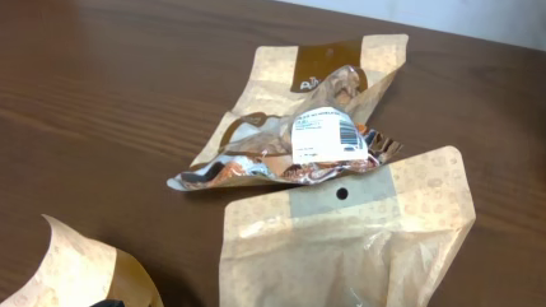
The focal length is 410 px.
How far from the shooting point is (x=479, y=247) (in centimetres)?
26.2

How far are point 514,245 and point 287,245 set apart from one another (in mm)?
160

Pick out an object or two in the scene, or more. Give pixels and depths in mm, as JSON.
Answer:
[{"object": "crushed brown-and-cream snack bag", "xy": [298, 128], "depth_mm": 285}, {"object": "pale kraft pouch", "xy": [336, 282], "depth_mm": 194}]

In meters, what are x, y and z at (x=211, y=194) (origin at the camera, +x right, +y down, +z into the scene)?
(-0.042, 0.029, 0.301)

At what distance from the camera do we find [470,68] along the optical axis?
46.0 centimetres

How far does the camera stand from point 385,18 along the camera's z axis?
0.559m

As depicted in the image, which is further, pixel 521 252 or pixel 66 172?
pixel 66 172

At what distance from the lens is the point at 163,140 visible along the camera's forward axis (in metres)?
0.349

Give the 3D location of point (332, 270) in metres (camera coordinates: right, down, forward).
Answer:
(0.030, 0.058, 0.200)

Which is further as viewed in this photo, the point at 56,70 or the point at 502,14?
the point at 502,14

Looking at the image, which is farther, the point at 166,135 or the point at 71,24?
the point at 71,24

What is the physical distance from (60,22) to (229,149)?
1.077ft

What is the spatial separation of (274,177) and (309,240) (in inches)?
2.16

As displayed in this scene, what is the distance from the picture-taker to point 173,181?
287 mm

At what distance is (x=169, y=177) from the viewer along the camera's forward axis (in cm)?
31.5

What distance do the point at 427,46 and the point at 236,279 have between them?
1.308ft

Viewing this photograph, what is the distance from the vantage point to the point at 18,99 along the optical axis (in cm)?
39.2

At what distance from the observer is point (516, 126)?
371 millimetres
